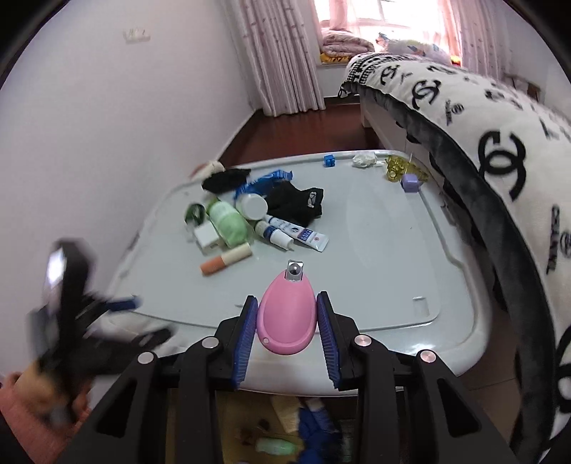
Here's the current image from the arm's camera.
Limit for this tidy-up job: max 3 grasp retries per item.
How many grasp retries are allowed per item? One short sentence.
Up to 3 grasp retries are allowed per item.
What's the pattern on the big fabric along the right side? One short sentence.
It has bold black markings on a white background.
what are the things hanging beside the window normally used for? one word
Privacy
When you look at this photo, can you tell me which of the two, point <288, 140> or point <252, 206>, is positioned farther away from the camera that took it?
point <288, 140>
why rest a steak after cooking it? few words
so it keeps its juices
Let me know the depth of the spot seen at <287, 314>. Give it in millimeters. Leave out the unit.
113
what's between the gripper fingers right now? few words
a pink rounded object
Is the spot seen at <250, 425> in front of the tube seen at <298, 234>, as seen from the camera? Reply YES or NO.
NO
